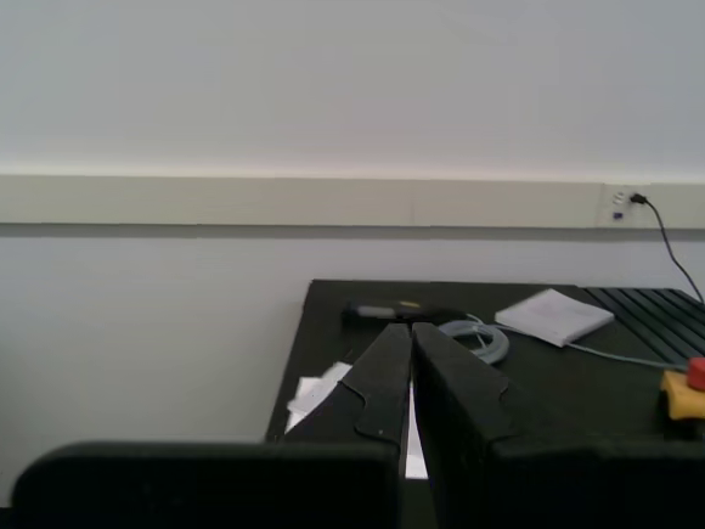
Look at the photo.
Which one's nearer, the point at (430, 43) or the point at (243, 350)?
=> The point at (430, 43).
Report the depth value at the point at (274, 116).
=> 1042 millimetres.
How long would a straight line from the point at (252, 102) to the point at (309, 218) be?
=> 280 millimetres.
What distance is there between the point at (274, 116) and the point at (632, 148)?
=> 832 millimetres.
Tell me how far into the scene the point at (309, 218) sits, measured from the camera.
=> 1095 millimetres.
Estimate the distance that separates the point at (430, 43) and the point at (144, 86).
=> 621 millimetres.
